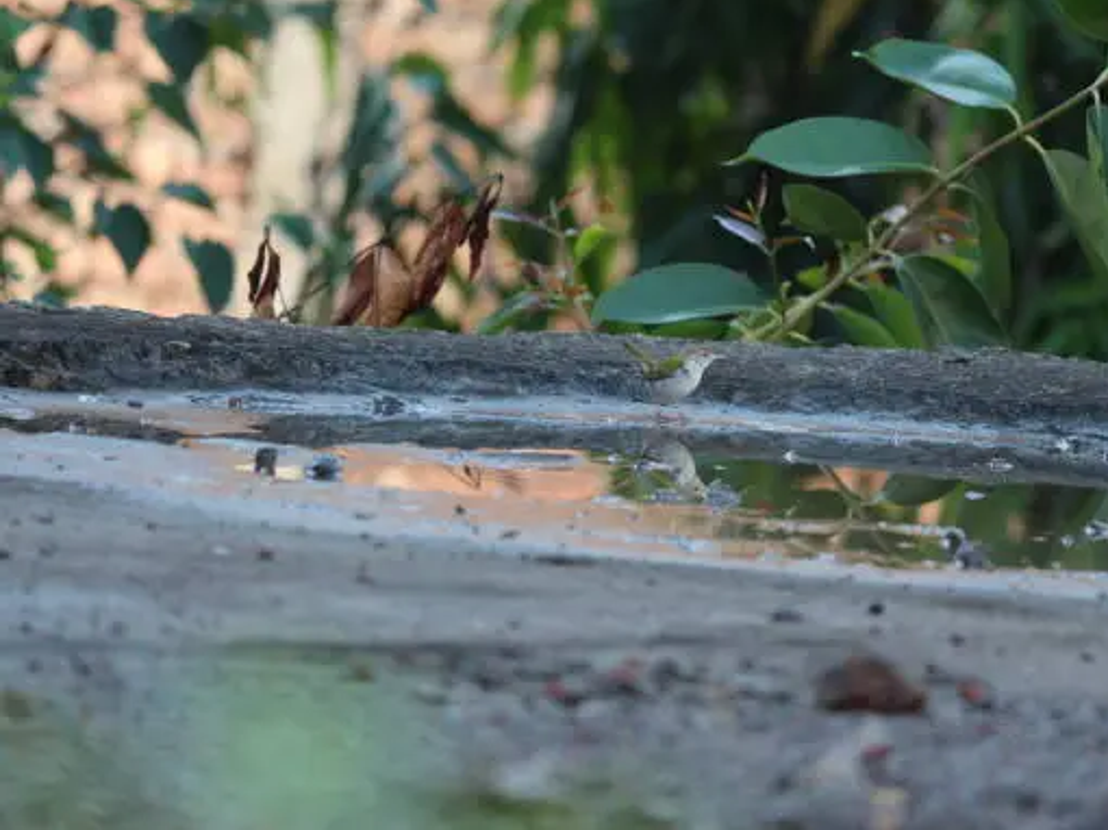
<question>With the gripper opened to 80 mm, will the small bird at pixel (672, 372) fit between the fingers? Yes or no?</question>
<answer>Yes.</answer>
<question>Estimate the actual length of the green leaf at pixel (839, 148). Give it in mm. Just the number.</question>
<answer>210</answer>
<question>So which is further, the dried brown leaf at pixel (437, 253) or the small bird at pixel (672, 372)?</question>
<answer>dried brown leaf</answer>
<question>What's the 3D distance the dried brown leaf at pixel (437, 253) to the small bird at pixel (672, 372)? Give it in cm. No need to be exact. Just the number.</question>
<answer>67</answer>
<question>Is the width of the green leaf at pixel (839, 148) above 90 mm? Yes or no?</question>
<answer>No.</answer>
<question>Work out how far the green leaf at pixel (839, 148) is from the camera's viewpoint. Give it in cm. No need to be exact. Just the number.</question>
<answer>402</answer>
